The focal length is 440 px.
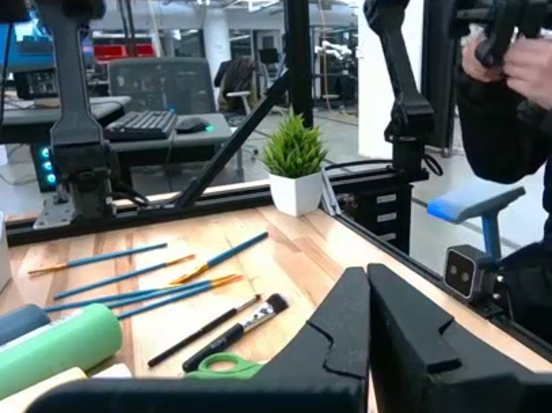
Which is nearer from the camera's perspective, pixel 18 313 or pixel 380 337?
pixel 380 337

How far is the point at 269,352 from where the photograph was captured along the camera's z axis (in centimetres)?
39.5

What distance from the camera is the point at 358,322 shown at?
0.073 m

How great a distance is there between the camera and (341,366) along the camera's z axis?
0.195 feet

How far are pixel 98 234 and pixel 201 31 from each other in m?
3.305

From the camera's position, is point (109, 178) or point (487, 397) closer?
point (487, 397)

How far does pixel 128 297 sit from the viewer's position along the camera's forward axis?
513mm

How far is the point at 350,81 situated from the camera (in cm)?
407.4

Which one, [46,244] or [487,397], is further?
[46,244]

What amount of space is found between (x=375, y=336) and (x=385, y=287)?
0.034 feet

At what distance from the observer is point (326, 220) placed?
0.715 meters

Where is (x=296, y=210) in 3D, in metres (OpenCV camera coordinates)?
(0.036, 0.007, 0.733)

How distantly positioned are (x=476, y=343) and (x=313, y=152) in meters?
0.658

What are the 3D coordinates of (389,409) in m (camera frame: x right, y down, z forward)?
(0.021, 0.037, 0.078)

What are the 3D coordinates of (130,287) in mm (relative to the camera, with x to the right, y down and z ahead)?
(-169, 96, 538)

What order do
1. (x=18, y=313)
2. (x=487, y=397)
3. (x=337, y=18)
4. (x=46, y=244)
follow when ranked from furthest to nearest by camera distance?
(x=337, y=18)
(x=46, y=244)
(x=18, y=313)
(x=487, y=397)

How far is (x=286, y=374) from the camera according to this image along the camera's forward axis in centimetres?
5.8

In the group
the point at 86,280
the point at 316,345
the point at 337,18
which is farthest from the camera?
the point at 337,18

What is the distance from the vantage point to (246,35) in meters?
3.707

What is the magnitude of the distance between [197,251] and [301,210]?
0.641 feet

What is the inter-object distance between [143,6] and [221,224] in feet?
11.049

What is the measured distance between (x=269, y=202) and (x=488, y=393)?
769 mm

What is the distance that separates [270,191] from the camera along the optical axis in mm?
819
